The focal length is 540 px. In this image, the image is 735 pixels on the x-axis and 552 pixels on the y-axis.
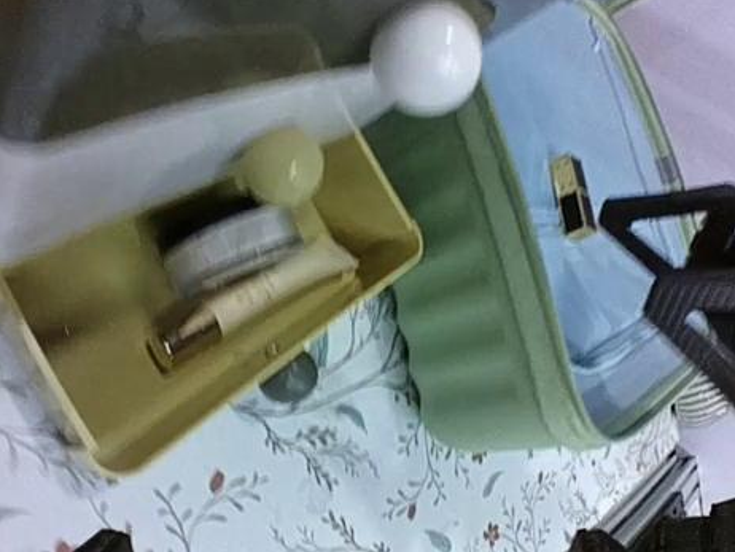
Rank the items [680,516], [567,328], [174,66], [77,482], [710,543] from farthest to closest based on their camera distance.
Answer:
[680,516]
[710,543]
[567,328]
[77,482]
[174,66]

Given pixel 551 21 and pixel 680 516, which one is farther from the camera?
pixel 680 516

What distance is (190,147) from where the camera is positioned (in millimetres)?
142

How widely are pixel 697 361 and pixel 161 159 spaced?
0.582 ft

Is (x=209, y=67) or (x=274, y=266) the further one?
(x=274, y=266)

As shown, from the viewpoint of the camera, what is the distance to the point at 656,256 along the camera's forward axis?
0.234m

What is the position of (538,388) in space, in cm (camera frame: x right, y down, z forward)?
(8.3, 5.4, 25.0)

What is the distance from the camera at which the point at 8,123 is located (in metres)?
0.082

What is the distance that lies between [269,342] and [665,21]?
841mm

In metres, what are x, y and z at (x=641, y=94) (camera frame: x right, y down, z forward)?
(0.327, -0.217, 0.568)

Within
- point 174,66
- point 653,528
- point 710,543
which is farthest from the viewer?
point 653,528

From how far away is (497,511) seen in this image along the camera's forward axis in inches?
14.47

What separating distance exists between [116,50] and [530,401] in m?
0.237

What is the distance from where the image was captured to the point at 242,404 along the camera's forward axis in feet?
0.860

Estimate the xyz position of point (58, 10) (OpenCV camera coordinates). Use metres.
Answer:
(-0.042, -0.037, 0.060)

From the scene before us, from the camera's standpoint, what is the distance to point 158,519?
8.49 inches

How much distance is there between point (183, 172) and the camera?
6.38 inches

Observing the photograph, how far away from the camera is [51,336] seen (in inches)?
7.94

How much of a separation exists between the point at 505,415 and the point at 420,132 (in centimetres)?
16.0

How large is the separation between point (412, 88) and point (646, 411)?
26.9 cm

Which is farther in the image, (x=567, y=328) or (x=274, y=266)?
(x=567, y=328)

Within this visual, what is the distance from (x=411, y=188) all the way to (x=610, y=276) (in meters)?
0.248

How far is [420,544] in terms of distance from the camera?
12.26 inches
